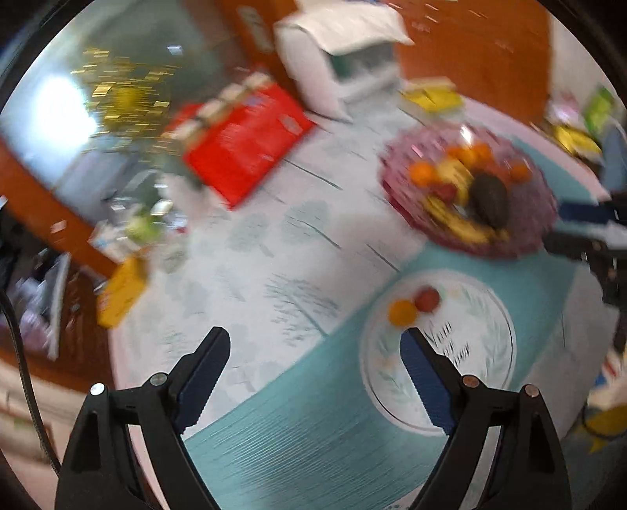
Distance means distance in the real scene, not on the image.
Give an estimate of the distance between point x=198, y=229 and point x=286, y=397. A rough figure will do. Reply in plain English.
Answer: Roughly 396 mm in a straight line.
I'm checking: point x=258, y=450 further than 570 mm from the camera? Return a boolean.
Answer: False
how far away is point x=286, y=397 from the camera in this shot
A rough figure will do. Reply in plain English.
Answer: Point x=286, y=397 sits about 276 mm away.
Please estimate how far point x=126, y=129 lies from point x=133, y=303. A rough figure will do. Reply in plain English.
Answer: About 418 mm apart.
